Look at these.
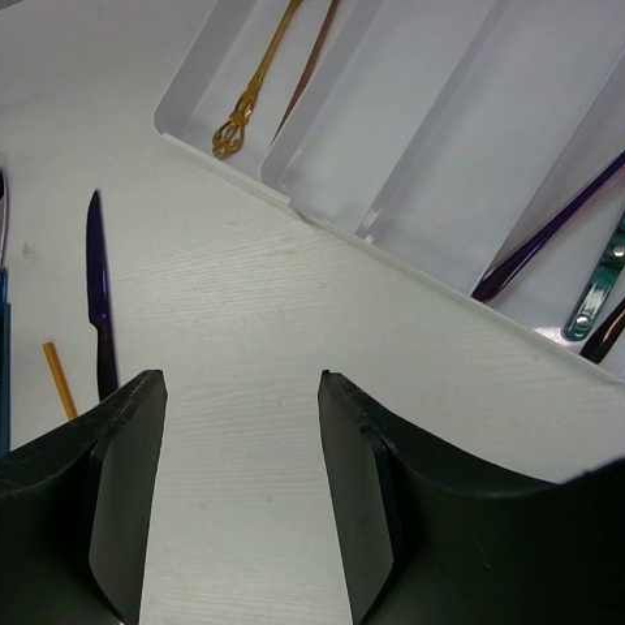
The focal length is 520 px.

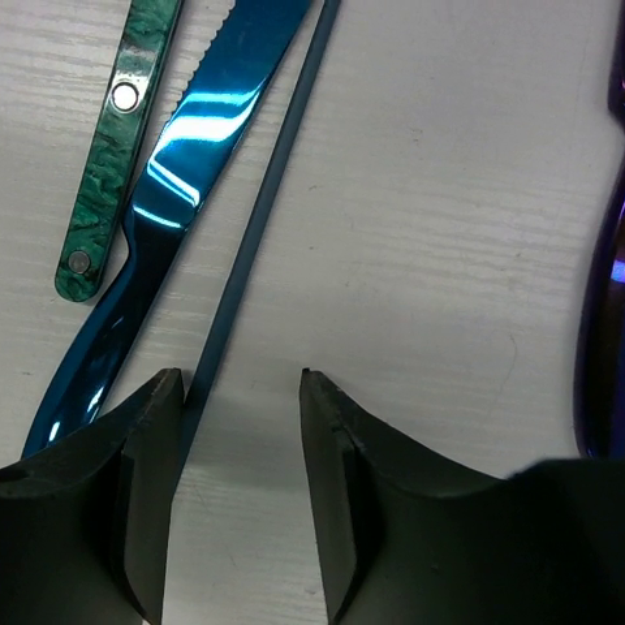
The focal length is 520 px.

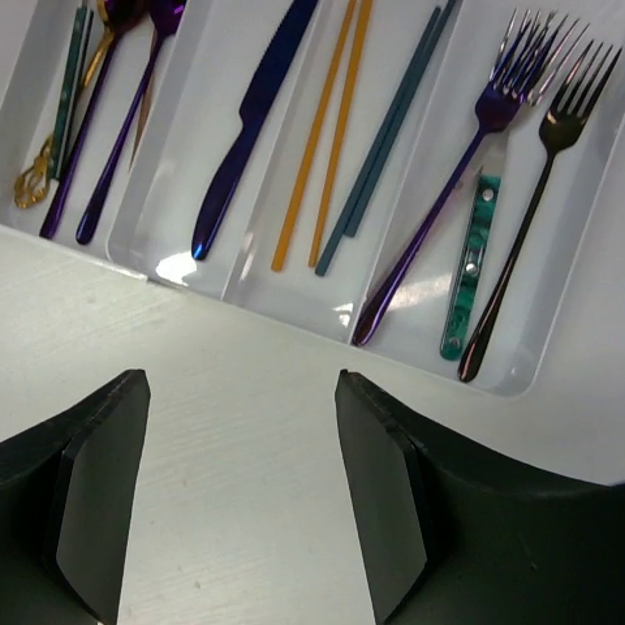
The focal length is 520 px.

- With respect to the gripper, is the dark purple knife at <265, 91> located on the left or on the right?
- right
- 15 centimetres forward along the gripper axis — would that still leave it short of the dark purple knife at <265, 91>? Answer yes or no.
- yes
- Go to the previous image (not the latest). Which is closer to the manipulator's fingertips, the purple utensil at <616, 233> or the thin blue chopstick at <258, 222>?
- the thin blue chopstick
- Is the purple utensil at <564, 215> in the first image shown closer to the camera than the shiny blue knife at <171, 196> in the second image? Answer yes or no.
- no
